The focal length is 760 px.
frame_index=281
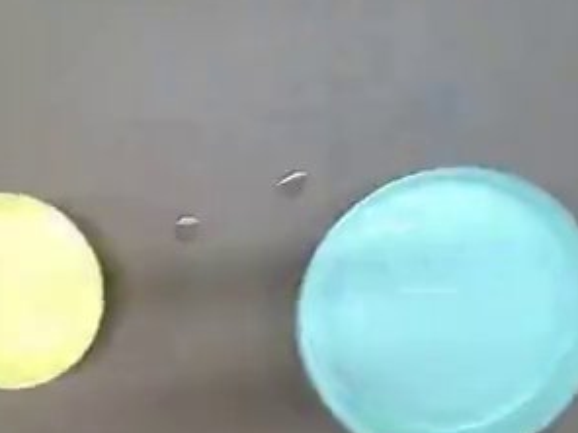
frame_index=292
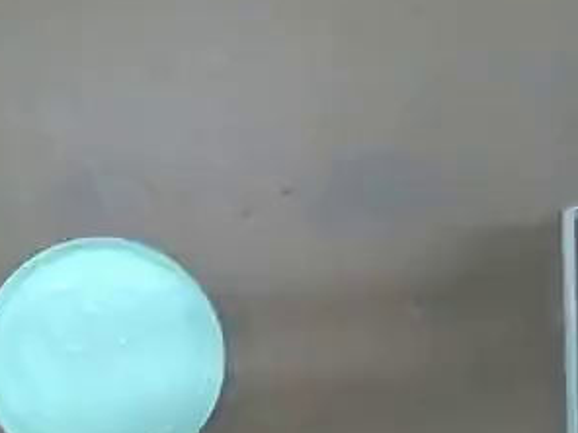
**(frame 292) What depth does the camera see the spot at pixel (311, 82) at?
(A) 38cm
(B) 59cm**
(B) 59cm

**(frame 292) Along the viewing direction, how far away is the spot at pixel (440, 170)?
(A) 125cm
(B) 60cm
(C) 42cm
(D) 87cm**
(B) 60cm

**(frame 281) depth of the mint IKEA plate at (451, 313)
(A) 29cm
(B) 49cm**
(B) 49cm

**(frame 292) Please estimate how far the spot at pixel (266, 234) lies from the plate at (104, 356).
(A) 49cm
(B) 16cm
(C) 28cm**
(B) 16cm

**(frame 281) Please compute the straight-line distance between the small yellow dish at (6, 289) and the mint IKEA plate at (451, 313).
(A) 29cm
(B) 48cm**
(A) 29cm

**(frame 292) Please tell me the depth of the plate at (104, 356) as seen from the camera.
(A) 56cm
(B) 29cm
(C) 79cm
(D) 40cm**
(A) 56cm

